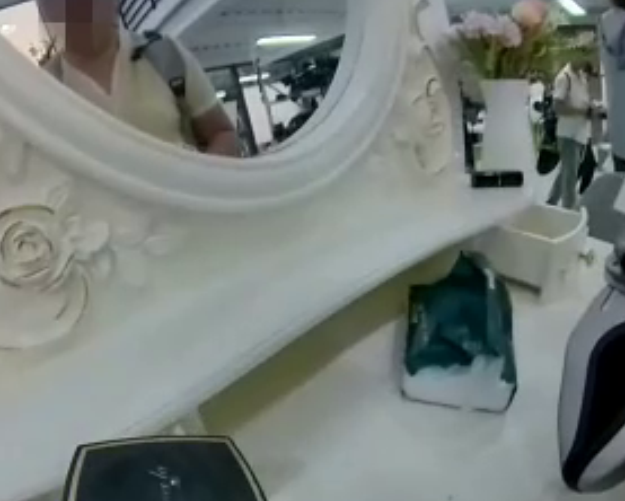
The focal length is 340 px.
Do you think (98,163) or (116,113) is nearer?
(98,163)

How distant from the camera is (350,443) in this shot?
0.24 metres

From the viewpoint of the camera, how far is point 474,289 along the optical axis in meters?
0.33

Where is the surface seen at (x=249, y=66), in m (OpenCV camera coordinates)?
(-0.618, -2.263, 4.176)

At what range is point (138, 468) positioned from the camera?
7.5 cm

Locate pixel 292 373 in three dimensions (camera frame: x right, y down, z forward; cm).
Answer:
(-1.5, 11.7, 32.2)

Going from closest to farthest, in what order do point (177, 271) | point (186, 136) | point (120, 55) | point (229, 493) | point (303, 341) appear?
point (229, 493)
point (177, 271)
point (303, 341)
point (120, 55)
point (186, 136)

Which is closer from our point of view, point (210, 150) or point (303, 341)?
point (303, 341)

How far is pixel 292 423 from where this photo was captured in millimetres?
264

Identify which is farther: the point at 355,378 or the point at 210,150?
the point at 210,150

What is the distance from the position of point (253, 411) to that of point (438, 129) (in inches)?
17.63

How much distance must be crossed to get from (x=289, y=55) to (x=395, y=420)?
4.33 metres

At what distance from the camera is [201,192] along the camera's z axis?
0.943ft

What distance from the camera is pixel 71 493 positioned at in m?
0.06

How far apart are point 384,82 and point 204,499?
45.7cm

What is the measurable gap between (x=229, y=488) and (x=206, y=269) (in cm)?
24.9

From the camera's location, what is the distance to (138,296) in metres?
0.27

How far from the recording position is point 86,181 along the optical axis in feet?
0.74

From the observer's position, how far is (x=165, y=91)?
0.70 metres

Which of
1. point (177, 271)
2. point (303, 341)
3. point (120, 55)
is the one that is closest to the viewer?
point (177, 271)

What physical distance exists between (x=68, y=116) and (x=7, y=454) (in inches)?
9.48

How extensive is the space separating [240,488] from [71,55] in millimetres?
828

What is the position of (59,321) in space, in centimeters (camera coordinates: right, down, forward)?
(-19.7, 4.9, 21.6)
